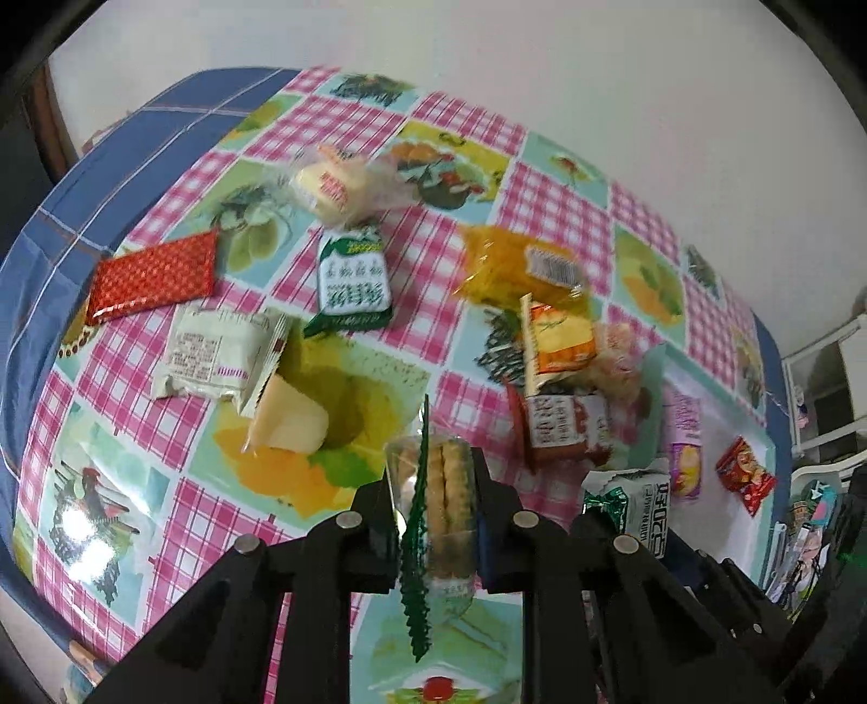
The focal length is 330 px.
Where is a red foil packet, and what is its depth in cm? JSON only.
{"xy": [152, 276], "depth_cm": 16.3}
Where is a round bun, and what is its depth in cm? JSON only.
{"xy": [336, 184], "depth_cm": 17.5}
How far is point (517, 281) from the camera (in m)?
0.204
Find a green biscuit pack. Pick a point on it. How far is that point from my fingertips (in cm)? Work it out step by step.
Where the fingertips would meet: pixel (431, 459), depth ≈ 13.1 cm
Green biscuit pack: pixel (353, 282), depth ≈ 18.2 cm
Forward = object depth - fingertip depth = 18.2 - 13.1 = 5.1 cm
Right of the fingertips ≈ -4.5 cm
Down from the fingertips ≈ -8.6 cm
Distance = √(forward² + right² + down²) = √(5.1² + (-4.5)² + (-8.6)²) = 11.0 cm
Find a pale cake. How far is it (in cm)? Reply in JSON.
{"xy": [288, 417], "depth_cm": 14.5}
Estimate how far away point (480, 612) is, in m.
0.160
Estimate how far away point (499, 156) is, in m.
0.283
